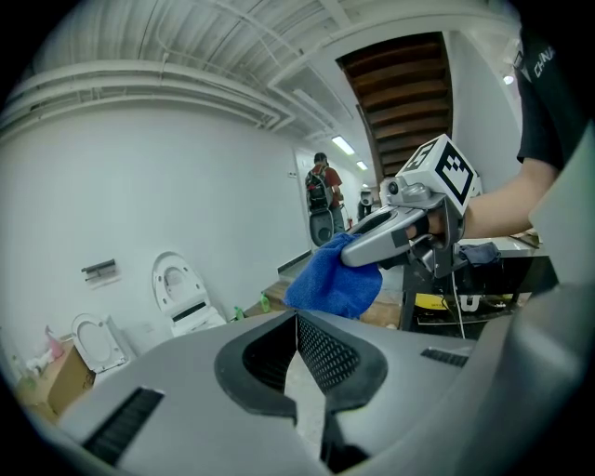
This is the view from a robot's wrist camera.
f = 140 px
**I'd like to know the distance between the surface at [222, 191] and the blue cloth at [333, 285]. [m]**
1.68 m

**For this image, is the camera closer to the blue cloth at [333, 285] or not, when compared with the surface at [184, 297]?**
Yes

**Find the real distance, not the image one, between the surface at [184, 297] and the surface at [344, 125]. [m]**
3.62 m

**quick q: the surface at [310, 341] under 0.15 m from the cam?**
Yes

